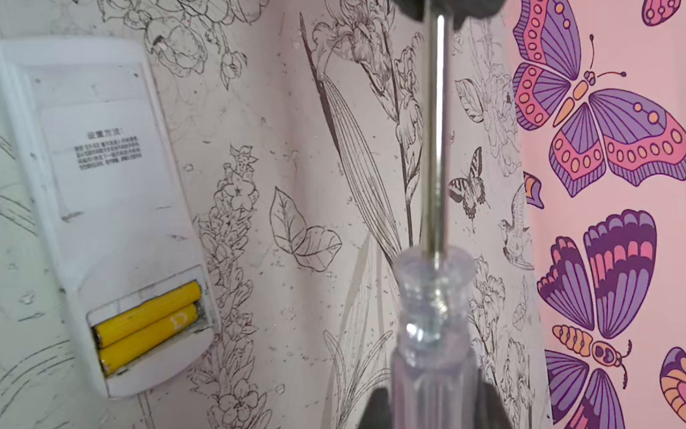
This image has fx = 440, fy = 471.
Input: Check whether the distance from the camera to the spot at pixel x=85, y=0 exceeds 10 centimeters.
Output: yep
Input: Check whether the distance from the camera to the spot at pixel x=456, y=426 exceeds 11 centimeters.
Output: nope
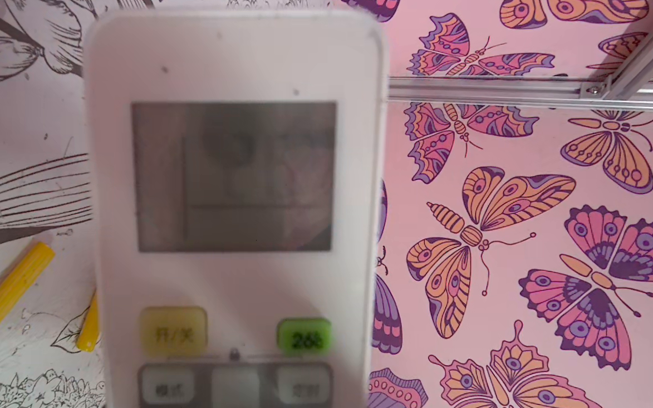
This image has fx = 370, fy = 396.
Input: Check whether the distance from the camera to the white plastic remote control at pixel x=230, y=175 exceeds 4 centimeters.
Output: yep
Input: Check whether the distance from the camera to the spot at pixel x=433, y=121 exceeds 30 centimeters.
Output: yep
